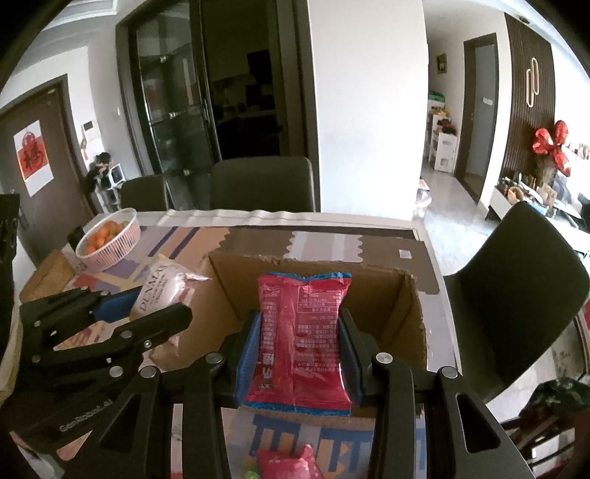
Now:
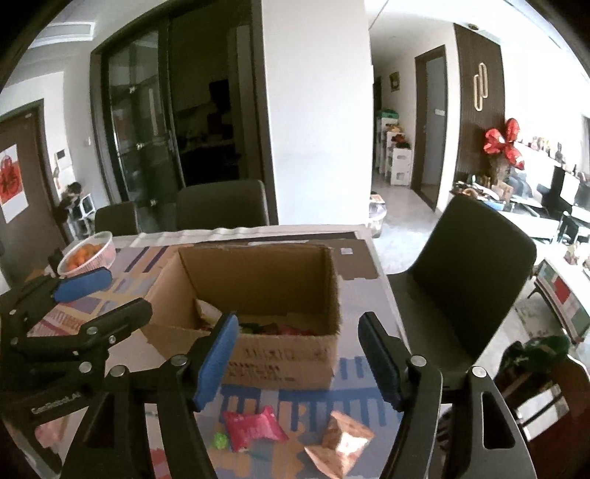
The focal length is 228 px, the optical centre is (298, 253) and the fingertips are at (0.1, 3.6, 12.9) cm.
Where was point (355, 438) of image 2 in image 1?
out of view
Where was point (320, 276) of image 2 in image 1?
[390, 302]
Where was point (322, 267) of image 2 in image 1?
[396, 293]
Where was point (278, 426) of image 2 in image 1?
[316, 467]
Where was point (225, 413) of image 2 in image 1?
[259, 450]
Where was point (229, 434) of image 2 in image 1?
[261, 473]
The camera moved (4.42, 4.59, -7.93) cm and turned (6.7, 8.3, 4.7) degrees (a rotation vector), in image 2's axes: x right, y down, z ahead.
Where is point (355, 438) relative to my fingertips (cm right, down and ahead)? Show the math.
In image 1: out of view, so can't triangulate
Depth by eye ≈ 19.2 cm
Right of the camera ≈ 6.6 cm
Down from the camera ≈ 21.4 cm
Offset = (right, down, depth) - fingertips = (6.6, 21.4, 19.2) - (0.1, 3.6, 12.9) = (6.5, 17.8, 6.3) cm
Between the fingers? no
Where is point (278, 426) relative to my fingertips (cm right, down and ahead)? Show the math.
In image 1: (316, 467)
Lens distortion: too large to triangulate
Depth by eye ≈ 22.6 cm
Right of the camera ≈ -2.5 cm
Down from the camera ≈ 21.9 cm
Offset = (right, down, depth) - fingertips = (-2.5, 21.9, 22.6) - (0.1, 3.6, 12.9) = (-2.6, 18.3, 9.7) cm
Between the fingers? no
